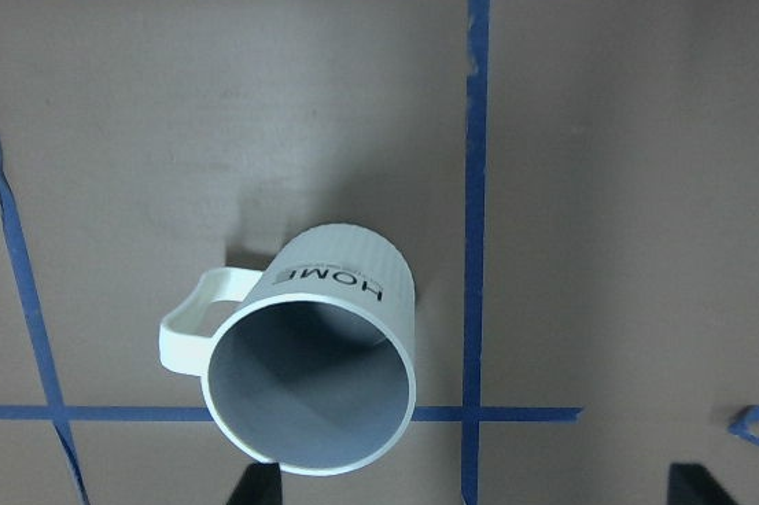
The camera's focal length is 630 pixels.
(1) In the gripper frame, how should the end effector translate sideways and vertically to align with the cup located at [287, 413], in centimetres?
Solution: 6.8 cm to the left, 2.0 cm down
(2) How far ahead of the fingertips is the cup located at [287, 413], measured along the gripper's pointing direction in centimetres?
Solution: About 10.0 cm
